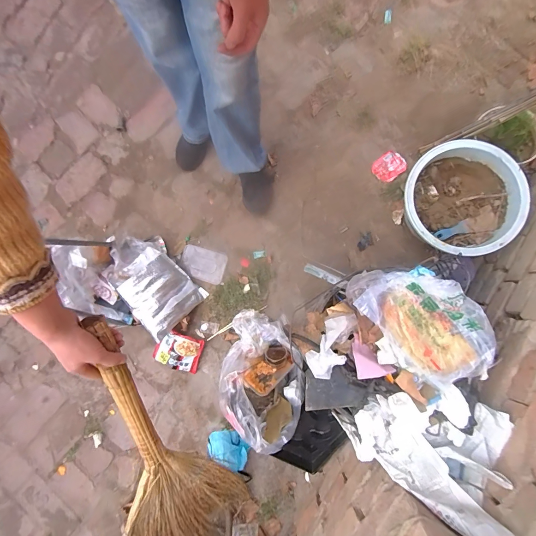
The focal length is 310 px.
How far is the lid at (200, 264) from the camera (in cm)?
112.0
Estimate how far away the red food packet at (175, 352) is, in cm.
105.6
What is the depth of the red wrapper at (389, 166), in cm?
111.3
